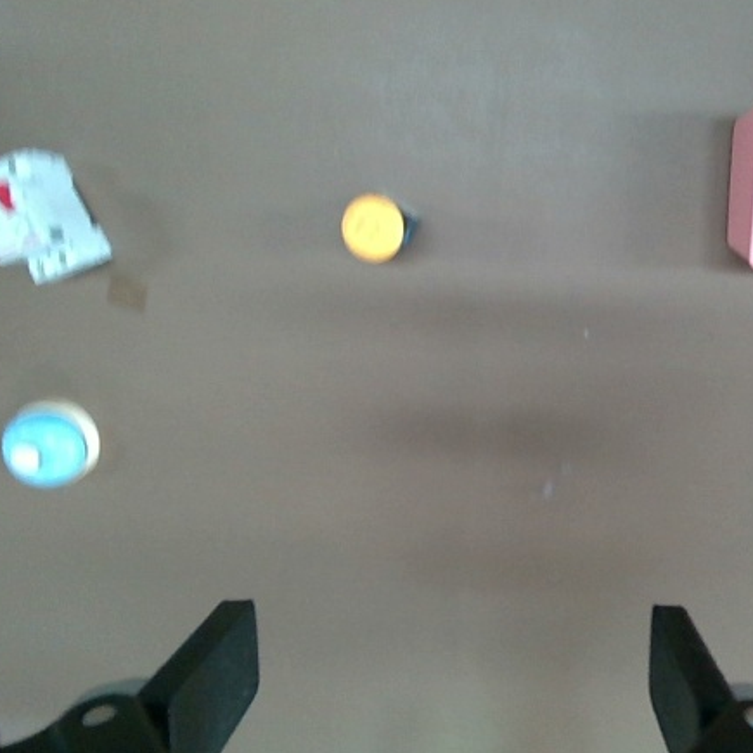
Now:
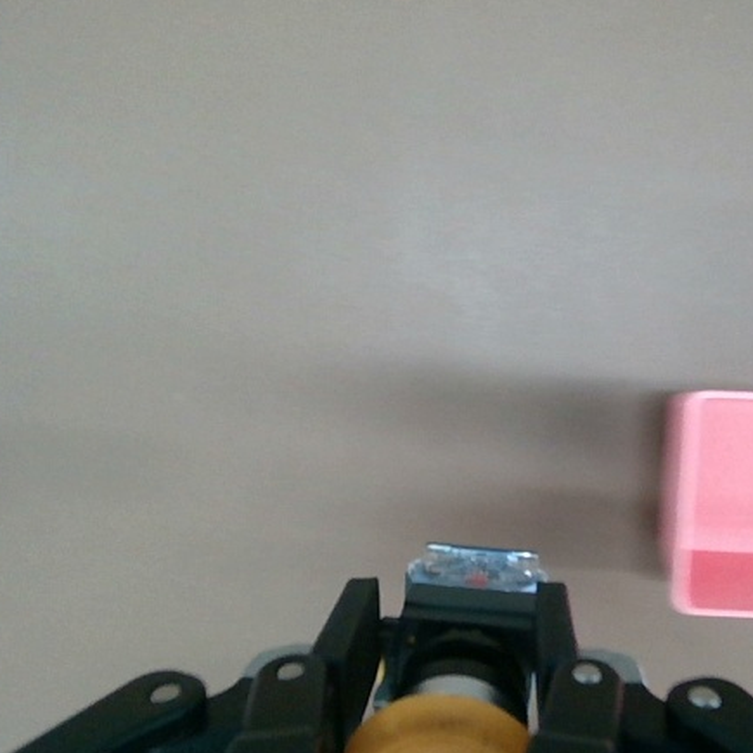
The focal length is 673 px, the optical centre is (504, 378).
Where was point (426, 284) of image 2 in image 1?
[536, 38]
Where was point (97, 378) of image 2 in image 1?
[271, 141]
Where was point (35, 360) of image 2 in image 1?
[218, 131]
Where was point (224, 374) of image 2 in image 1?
[376, 129]
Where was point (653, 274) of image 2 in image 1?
[719, 16]
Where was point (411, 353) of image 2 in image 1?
[527, 99]
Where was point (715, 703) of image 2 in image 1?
on the gripper
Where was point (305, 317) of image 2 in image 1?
[439, 75]
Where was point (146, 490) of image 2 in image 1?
[320, 233]
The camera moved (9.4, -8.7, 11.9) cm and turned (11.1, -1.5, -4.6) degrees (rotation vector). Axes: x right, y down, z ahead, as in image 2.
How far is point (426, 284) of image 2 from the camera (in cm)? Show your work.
In image 1: (536, 38)
Lens distortion: small
Without the rotation = (536, 38) rotated by (-11.1, 1.5, 4.6) degrees = (571, 192)
Shift in x = 571 − 426 = 145 px
Pixels from centre = 571 − 504 = 67 px
Depth = (focal length × move right − pixels from centre × move ahead) ÷ shift = (673 × 9.4 − 67 × 11.9) ÷ 145 = (6326.2 − 797.3) ÷ 145 = 5528.9 ÷ 145 = 38.1 cm
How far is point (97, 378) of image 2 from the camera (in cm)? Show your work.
In image 1: (271, 141)
Lens distortion: small
Without the rotation = (271, 141) rotated by (-11.1, 1.5, 4.6) degrees = (315, 265)
Shift in x = 315 − 97 = 218 px
Pixels from centre = 315 − 504 = -189 px
Depth = (focal length × move right − pixels from centre × move ahead) ÷ shift = (673 × 9.4 − (-189) × 11.9) ÷ 218 = (6326.2 − (-2249.1)) ÷ 218 = 8575.3 ÷ 218 = 39.3 cm
